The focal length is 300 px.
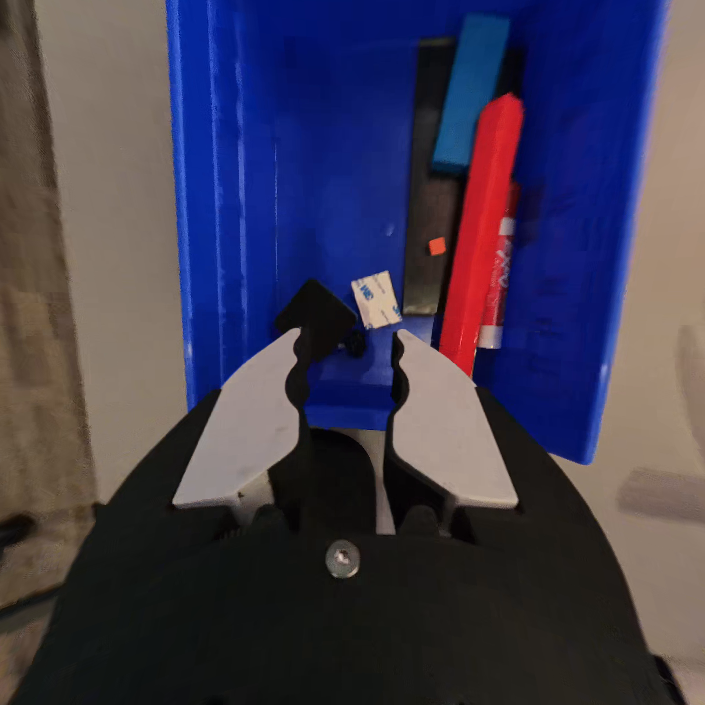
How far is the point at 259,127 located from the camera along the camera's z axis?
0.21 meters

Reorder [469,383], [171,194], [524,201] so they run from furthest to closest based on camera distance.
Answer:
[171,194], [524,201], [469,383]

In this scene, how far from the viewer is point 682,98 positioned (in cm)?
20.4

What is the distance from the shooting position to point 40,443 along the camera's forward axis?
117.5 cm

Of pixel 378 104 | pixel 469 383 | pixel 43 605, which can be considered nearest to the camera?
pixel 469 383

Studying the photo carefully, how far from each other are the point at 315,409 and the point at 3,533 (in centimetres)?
176.3

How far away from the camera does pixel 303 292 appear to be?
230mm

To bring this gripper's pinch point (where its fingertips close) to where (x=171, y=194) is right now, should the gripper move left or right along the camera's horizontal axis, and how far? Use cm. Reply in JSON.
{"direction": "left", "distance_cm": 15.2}

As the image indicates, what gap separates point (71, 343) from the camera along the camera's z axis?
3.587 ft

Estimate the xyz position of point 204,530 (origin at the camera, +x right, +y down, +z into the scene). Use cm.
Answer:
(-2.8, 3.4, 5.6)

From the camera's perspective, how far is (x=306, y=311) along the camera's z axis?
0.760ft

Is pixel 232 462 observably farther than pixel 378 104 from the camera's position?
No

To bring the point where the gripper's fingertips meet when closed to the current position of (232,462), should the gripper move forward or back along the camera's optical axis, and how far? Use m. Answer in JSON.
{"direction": "back", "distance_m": 0.075}

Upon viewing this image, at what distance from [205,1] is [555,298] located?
0.25 metres

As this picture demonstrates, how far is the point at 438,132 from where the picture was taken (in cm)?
20.6

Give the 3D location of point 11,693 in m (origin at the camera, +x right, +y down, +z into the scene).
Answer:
(-1.653, 1.653, 1.435)

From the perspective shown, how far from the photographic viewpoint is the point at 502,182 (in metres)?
0.20

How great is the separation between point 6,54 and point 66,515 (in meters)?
1.69

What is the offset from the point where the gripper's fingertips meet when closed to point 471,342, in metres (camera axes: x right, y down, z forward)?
(0.090, 0.001, 0.077)

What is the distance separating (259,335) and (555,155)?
22.3 centimetres

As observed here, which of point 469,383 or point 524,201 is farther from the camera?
point 524,201

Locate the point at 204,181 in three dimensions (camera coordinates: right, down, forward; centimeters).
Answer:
(-8.1, -9.4, 16.2)

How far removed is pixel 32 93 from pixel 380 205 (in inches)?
61.27

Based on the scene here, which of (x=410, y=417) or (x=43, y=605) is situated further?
(x=43, y=605)

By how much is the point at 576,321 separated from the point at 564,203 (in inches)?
2.67

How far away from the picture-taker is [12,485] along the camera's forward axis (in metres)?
1.22

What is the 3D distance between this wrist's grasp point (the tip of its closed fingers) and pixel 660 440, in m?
0.28
